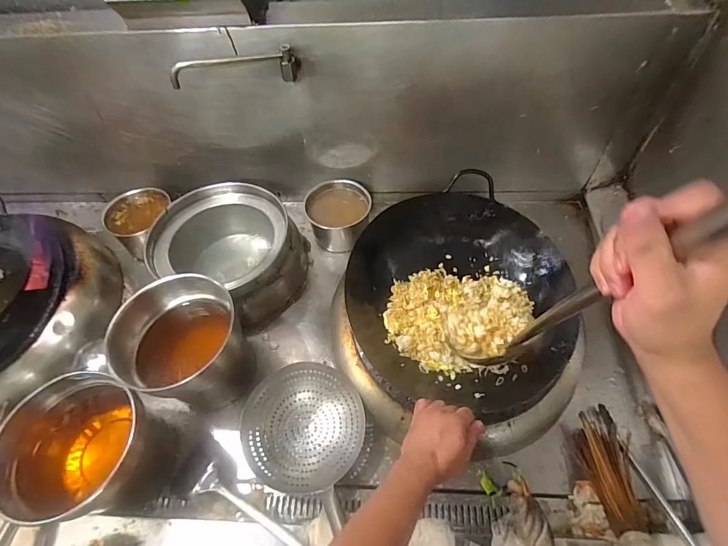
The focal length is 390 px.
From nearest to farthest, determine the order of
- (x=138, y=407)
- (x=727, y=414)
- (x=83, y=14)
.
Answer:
(x=727, y=414) → (x=138, y=407) → (x=83, y=14)

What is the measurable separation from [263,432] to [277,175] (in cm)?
71.6

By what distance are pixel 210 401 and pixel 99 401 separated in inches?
7.92

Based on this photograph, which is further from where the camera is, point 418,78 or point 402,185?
point 402,185

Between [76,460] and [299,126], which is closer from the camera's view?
[76,460]

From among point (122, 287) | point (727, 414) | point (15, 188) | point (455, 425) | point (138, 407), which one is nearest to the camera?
point (727, 414)

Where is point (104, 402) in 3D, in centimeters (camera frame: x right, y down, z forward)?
(-50.3, 25.1, 76.4)

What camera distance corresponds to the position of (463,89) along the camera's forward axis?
102.1cm

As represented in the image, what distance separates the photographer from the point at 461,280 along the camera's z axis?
0.859 metres

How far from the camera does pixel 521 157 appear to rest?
1.091 meters

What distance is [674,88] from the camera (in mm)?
826

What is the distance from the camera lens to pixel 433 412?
59.6 centimetres

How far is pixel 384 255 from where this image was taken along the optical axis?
79.0 centimetres

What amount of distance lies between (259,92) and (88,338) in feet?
2.355

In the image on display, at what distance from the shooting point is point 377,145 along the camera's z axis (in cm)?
109.3

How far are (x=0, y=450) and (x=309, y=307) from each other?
0.622 meters

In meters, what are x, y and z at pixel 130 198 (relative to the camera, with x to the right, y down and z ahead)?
(-0.633, -0.203, 1.067)

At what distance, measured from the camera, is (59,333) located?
903 mm

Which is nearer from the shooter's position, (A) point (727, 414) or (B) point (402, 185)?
(A) point (727, 414)

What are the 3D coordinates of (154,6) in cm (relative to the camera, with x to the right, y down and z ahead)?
(-40.5, -51.8, 76.3)

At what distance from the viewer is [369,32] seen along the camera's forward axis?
91.0 cm

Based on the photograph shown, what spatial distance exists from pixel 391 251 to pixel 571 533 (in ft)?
1.968

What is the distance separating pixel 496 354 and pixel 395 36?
2.498 feet
